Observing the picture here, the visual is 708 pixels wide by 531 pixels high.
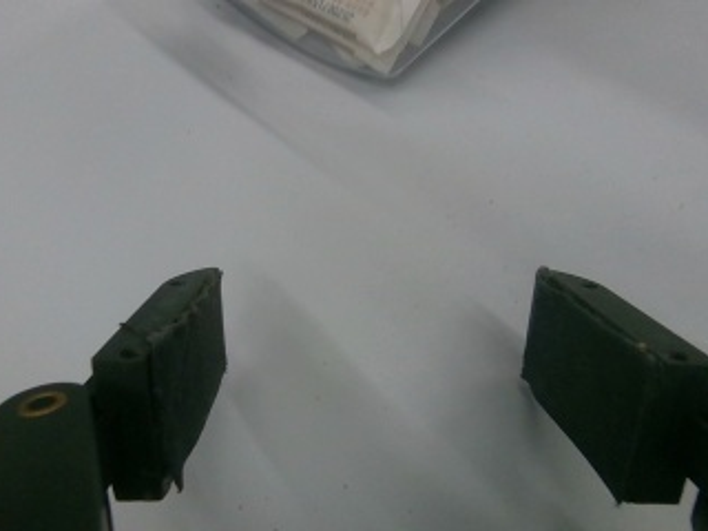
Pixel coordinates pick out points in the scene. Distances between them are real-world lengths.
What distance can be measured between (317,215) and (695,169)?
0.104 meters

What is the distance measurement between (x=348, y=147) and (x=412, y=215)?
0.030 m

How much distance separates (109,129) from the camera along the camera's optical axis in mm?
146

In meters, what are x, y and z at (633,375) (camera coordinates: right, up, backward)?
(0.037, -0.015, -0.066)

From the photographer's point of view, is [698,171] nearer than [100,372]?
No

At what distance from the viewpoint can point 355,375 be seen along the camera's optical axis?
109 millimetres

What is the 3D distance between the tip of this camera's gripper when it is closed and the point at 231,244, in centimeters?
4.0

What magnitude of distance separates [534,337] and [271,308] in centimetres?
6.0

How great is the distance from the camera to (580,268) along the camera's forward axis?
0.395ft

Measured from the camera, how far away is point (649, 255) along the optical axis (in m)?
0.122

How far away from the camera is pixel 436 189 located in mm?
133

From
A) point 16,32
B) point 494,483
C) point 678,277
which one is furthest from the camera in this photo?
point 16,32

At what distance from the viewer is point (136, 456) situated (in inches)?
2.46

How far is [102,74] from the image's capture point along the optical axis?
15.8 centimetres

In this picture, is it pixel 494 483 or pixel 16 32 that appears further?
pixel 16 32

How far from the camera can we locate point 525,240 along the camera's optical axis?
124 millimetres

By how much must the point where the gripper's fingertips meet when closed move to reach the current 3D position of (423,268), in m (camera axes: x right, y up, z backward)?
(0.014, 0.006, -0.008)

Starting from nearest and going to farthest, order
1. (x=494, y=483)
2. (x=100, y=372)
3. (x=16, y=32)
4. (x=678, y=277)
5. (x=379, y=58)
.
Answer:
(x=100, y=372) < (x=494, y=483) < (x=678, y=277) < (x=379, y=58) < (x=16, y=32)

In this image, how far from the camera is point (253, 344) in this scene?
11.3 cm

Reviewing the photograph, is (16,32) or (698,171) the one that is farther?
(16,32)

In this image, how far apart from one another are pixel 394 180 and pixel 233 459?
82mm

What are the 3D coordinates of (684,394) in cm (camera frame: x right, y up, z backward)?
(4.2, -1.6, -6.3)

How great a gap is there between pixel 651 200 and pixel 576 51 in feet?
0.193

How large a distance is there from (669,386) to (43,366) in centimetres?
12.5

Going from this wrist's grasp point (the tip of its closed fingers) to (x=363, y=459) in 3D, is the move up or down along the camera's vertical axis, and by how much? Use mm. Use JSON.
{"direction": "down", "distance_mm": 34}

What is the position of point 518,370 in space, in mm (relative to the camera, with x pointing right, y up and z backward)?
(37, -23, -109)

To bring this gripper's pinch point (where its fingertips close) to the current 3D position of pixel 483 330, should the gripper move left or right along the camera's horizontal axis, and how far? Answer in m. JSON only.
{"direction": "right", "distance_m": 0.027}
